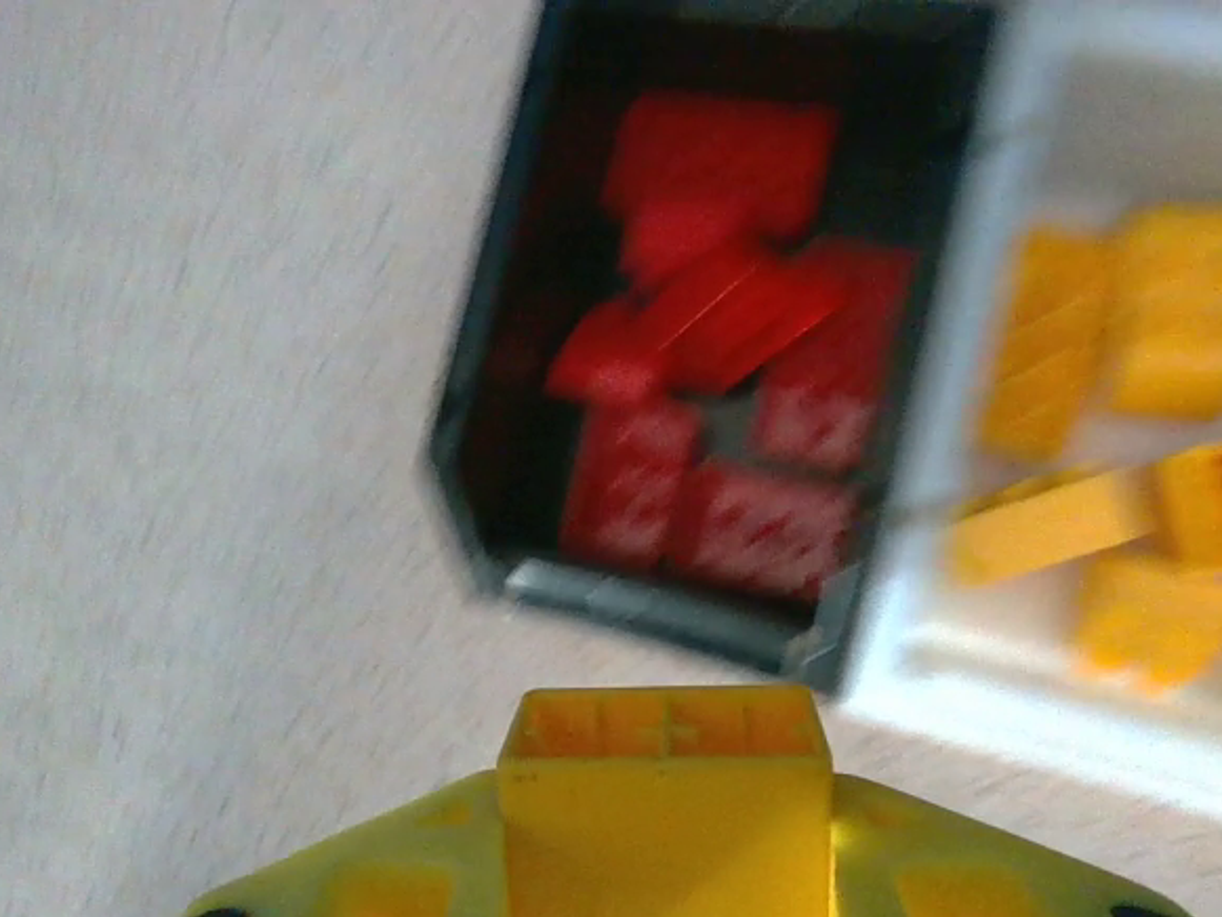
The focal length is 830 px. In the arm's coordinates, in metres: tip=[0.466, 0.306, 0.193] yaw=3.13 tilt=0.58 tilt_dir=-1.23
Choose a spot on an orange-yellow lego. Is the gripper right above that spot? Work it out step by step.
Orange-yellow lego: at (669, 831)
Where the gripper would land: (673, 819)
Gap right in the picture ~ 0.003 m
Gap up in the picture ~ 0.003 m
Picture right, in the arm's axes = (cos(yaw), sin(yaw)) = (cos(3.13), sin(3.13)) = (-1.000, 0.012)
Picture up, in the arm's axes = (-sin(yaw), cos(yaw)) = (-0.012, -1.000)
Move = gap right * picture right + gap up * picture up = 0.003 * (-1.000, 0.012) + 0.003 * (-0.012, -1.000) = (-0.003, -0.003) m
Target = tip + move = (0.466, 0.306) + (-0.003, -0.003) = (0.463, 0.303) m
Distance to move = sqrt((-0.003)**2 + (-0.003)**2) = 0.004 m
Lined up (within 0.02 m)? 0.004 < 0.02, so yes
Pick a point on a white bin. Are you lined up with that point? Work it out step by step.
White bin: at (1040, 718)
Where the gripper would land: (673, 819)
Gap right in the picture ~ 0.065 m
Gap up in the picture ~ -0.009 m, ignoring height (the point only appears above the landing spot because of the viewpoint)
Picture right, in the arm's axes = (cos(yaw), sin(yaw)) = (cos(3.13), sin(3.13)) = (-1.000, 0.012)
Picture up, in the arm's axes = (-sin(yaw), cos(yaw)) = (-0.012, -1.000)
Move = gap right * picture right + gap up * picture up = 0.065 * (-1.000, 0.012) + (-0.009) * (-0.012, -1.000) = (-0.065, 0.010) m
Target = tip + move = (0.466, 0.306) + (-0.065, 0.010) = (0.401, 0.316) m
Distance to move = sqrt((-0.065)**2 + 0.010**2) = 0.066 m
Lined up (within 0.02 m)? 0.066 >= 0.02, so no
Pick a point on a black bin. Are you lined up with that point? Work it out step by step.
Black bin: at (480, 381)
Where the gripper would land: (673, 819)
Gap right in the picture ~ -0.077 m
Gap up in the picture ~ 0.081 m
Picture right, in the arm's axes = (cos(yaw), sin(yaw)) = (cos(3.13), sin(3.13)) = (-1.000, 0.012)
Picture up, in the arm's axes = (-sin(yaw), cos(yaw)) = (-0.012, -1.000)
Move = gap right * picture right + gap up * picture up = -0.077 * (-1.000, 0.012) + 0.081 * (-0.012, -1.000) = (0.076, -0.082) m
Target = tip + move = (0.466, 0.306) + (0.076, -0.082) = (0.542, 0.224) m
Distance to move = sqrt(0.076**2 + (-0.082)**2) = 0.112 m
Lined up (within 0.02 m)? 0.112 >= 0.02, so no
